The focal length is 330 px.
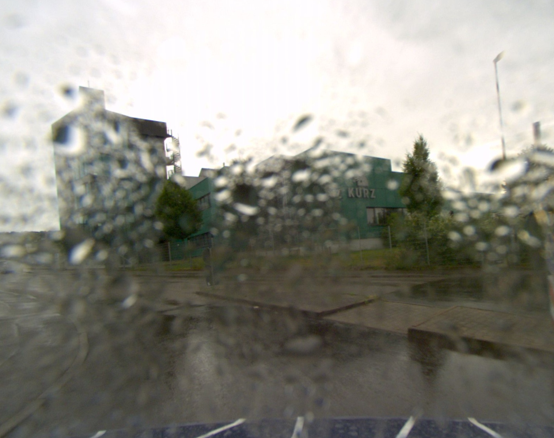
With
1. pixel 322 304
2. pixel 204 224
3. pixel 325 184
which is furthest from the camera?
pixel 204 224

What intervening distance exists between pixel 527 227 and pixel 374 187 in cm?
1215

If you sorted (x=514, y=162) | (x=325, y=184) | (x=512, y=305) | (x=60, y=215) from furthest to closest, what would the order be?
(x=60, y=215), (x=514, y=162), (x=325, y=184), (x=512, y=305)

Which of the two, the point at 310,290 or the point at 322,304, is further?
the point at 310,290

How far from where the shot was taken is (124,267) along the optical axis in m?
33.2

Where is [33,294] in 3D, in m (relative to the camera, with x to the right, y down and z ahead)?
(-10.82, 3.44, 15.54)

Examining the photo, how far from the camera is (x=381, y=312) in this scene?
24.5ft

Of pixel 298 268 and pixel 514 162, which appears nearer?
pixel 298 268

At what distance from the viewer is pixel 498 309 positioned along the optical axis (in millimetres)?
14743

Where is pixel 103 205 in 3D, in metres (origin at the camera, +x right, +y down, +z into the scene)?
(-23.13, -1.68, 47.21)

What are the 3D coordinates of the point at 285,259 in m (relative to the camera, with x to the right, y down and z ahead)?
(0.70, 2.75, 22.44)

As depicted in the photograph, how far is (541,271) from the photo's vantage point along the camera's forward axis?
15.0 meters

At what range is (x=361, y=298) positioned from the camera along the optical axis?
969 centimetres

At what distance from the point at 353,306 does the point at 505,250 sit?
38.3 feet

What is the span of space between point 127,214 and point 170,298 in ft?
140

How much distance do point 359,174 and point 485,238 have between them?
11.8 metres

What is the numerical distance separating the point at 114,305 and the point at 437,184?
57.1ft

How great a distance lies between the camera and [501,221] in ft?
52.0

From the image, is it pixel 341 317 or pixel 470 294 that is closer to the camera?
pixel 341 317

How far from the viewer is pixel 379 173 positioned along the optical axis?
2774 centimetres

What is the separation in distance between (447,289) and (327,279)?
6.33 meters

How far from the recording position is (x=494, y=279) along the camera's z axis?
42.0 ft

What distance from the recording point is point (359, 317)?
7.05 meters
